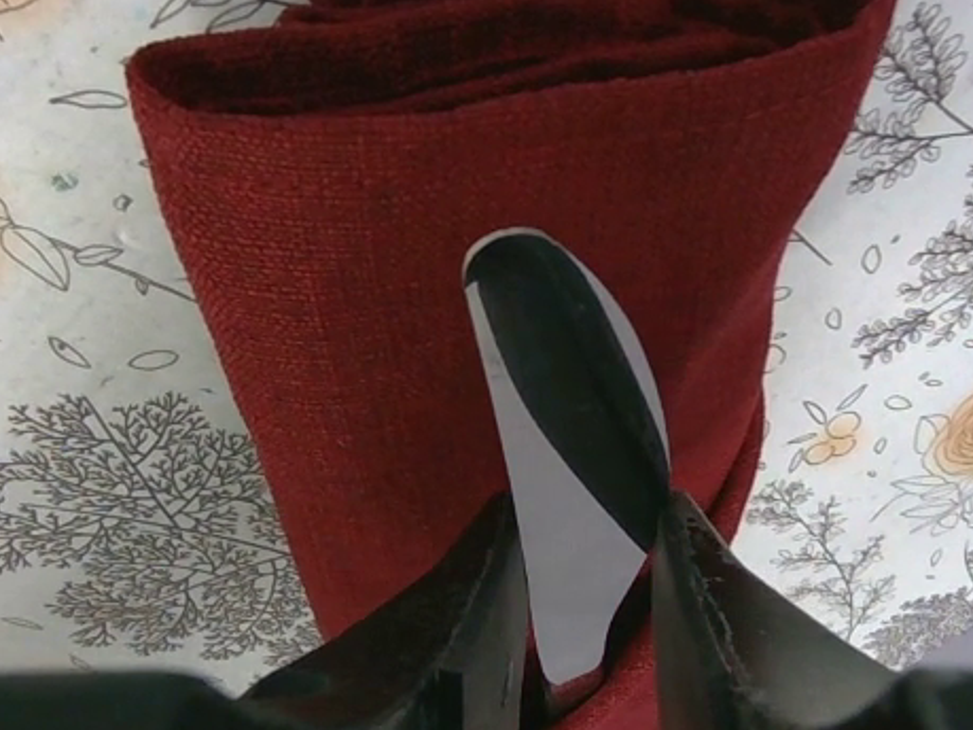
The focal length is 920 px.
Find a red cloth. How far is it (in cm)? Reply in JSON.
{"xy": [569, 62], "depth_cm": 11.3}
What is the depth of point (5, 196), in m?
0.123
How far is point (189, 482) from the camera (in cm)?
16.9
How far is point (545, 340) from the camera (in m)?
0.115
